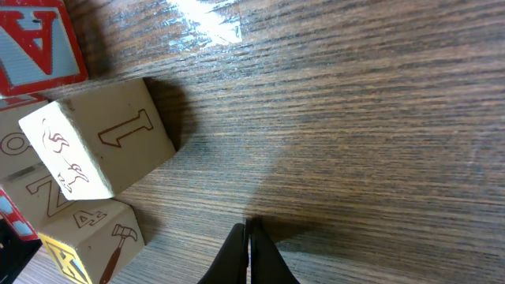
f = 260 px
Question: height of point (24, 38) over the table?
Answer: about 17 mm

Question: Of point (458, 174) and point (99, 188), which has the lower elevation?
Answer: point (458, 174)

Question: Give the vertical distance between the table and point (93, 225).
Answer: about 18 mm

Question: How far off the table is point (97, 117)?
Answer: about 22 mm

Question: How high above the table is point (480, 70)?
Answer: about 0 mm

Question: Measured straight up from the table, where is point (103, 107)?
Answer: about 19 mm

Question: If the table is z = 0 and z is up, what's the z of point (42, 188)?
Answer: about 18 mm

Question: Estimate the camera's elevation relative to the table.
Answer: about 65 mm

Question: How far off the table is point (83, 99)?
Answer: about 23 mm

